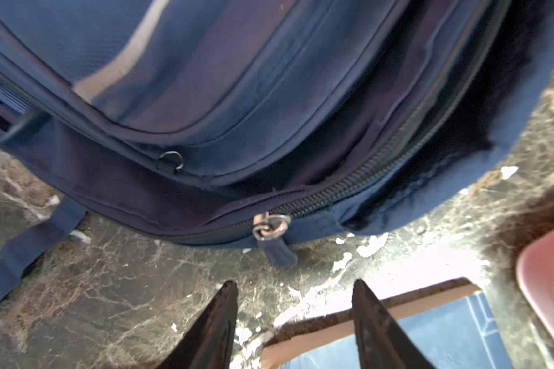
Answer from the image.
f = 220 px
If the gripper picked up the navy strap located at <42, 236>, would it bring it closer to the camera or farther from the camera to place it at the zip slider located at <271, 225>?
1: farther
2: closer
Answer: 2
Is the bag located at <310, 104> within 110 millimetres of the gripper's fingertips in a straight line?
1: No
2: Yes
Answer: 2
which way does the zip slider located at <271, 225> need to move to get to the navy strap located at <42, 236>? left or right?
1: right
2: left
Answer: 2
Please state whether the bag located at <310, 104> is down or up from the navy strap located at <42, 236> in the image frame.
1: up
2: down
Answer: 1
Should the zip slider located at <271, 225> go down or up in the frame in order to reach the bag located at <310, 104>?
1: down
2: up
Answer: 2
